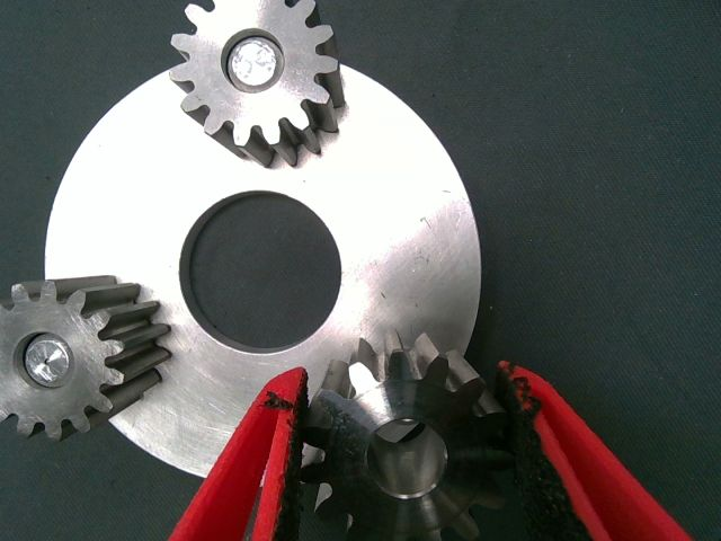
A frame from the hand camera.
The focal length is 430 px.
Operator: i need the depth for the round steel plate located at (417, 237)
Tell me briefly.
Robot: The camera is 13.5 cm from the round steel plate located at (417, 237).
Operator: closest to cam between the spot at (81, 266) and the smaller gear located at (406, 445)? Tell me briefly.
Robot: The smaller gear located at (406, 445).
Operator: Please determine how far apart the spot at (90, 410) and the smaller gear located at (406, 445) are. Tell me briefly.
Robot: Close to 8.5 cm.
